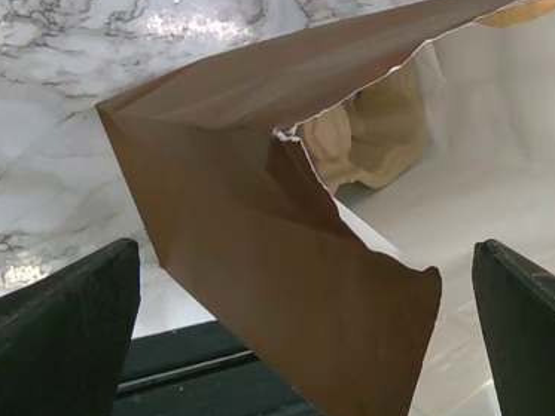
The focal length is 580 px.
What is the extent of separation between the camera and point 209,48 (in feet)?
1.247

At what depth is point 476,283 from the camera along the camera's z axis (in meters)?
0.144

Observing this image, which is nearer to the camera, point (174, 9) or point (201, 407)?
point (174, 9)

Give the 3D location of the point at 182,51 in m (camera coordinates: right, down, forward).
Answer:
(-0.060, -0.100, 0.373)

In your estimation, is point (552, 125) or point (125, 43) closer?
point (552, 125)

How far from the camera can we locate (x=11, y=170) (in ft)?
1.131

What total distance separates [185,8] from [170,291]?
0.184 metres

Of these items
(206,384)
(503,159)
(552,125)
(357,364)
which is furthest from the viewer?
(206,384)

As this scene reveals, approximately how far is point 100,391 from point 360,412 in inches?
2.86

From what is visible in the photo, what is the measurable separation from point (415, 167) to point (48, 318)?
1.041 ft

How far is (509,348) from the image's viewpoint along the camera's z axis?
0.118 meters

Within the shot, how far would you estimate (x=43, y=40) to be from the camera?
13.41 inches

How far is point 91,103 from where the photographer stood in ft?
1.170

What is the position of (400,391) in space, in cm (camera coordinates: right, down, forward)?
(3.1, 4.6, 14.6)

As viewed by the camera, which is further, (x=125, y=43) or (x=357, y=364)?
(x=125, y=43)

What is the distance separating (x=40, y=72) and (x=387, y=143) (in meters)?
0.217

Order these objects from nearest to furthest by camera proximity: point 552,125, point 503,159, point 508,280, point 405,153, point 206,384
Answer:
point 508,280, point 552,125, point 503,159, point 405,153, point 206,384

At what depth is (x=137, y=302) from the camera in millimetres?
151

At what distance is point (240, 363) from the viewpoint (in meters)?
0.427

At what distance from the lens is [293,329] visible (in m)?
0.192

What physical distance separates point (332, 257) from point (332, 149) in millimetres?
212

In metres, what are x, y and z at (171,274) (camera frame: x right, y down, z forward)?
(-0.062, 0.039, 0.356)

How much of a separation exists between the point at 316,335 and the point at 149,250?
227 mm
